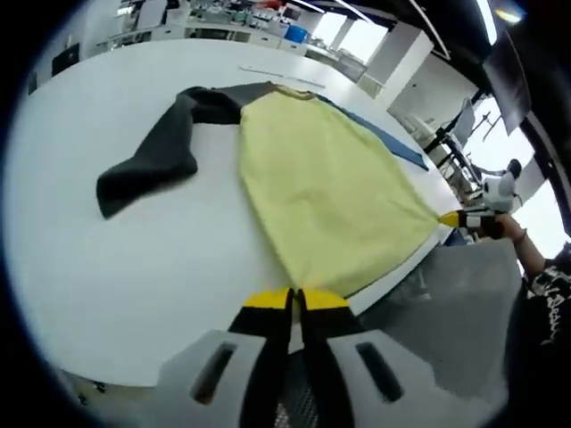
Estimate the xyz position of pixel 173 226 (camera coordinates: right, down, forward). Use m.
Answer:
(-0.103, 0.015, 0.137)

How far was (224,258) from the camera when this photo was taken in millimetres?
143

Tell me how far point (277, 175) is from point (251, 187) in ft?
0.116

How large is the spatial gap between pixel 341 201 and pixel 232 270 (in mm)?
145

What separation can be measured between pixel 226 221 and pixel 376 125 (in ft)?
1.830

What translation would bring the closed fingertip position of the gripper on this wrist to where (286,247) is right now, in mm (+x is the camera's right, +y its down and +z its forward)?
(-3, -17, 38)

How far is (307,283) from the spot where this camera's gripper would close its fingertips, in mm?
29

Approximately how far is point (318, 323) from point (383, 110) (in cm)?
97.2

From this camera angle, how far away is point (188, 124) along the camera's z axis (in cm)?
18.6

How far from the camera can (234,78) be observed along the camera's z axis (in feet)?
1.130

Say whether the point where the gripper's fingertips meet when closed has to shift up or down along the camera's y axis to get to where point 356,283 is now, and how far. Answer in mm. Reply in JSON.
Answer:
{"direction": "down", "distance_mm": 24}

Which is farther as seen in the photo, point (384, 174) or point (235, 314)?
point (384, 174)

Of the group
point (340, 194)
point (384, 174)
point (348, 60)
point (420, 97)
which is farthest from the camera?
point (420, 97)

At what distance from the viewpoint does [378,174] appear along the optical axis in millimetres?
308

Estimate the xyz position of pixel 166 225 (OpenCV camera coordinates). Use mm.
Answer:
(-109, 13, 135)

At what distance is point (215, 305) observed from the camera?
11.9 centimetres

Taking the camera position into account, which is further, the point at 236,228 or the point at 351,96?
the point at 351,96

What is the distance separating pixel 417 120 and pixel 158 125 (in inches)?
101.96

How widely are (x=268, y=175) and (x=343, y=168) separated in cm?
12.5

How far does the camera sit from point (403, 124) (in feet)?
8.417

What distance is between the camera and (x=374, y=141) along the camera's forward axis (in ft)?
1.199

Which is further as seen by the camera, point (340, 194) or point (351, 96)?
point (351, 96)

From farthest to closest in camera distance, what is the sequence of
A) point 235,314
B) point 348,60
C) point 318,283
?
point 348,60, point 318,283, point 235,314

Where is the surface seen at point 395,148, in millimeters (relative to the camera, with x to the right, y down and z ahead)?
(294, -175, 464)

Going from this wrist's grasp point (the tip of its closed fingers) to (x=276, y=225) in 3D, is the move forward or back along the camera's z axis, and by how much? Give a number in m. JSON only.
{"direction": "forward", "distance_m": 0.048}

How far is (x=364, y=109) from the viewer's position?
1.913ft

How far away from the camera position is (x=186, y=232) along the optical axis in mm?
140
